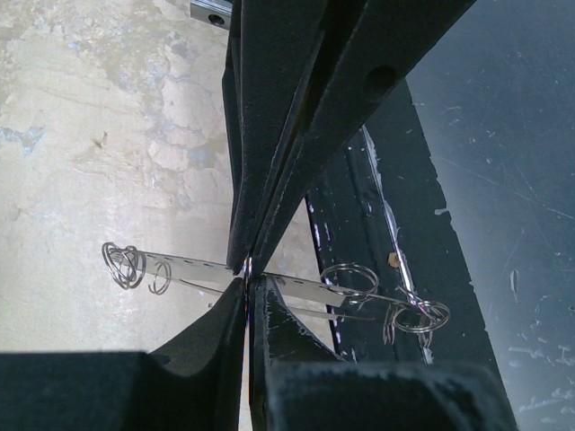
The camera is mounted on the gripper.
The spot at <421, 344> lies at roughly 28.7 centimetres from the camera.
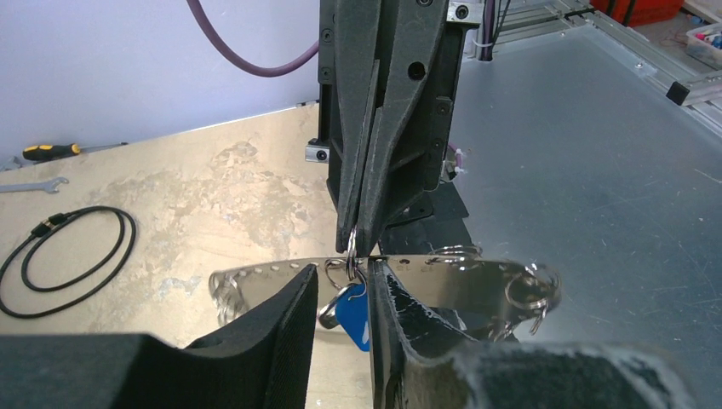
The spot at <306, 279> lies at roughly 11.9 centimetres from the camera.
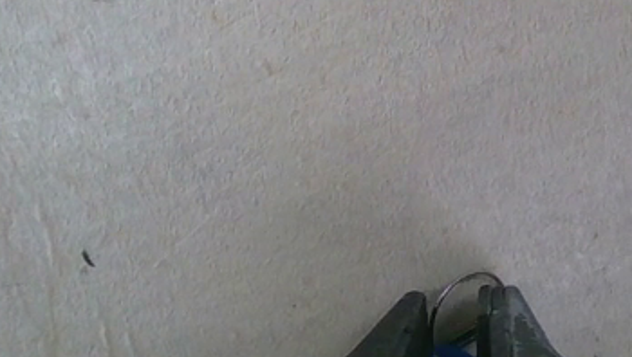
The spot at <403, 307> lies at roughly 12.9 centimetres from the camera.
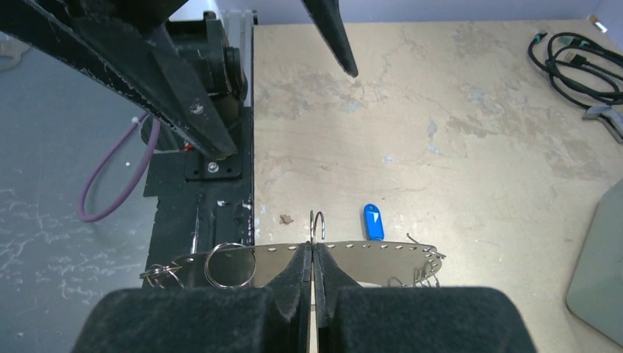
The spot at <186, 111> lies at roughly 14.1 centimetres from the camera.
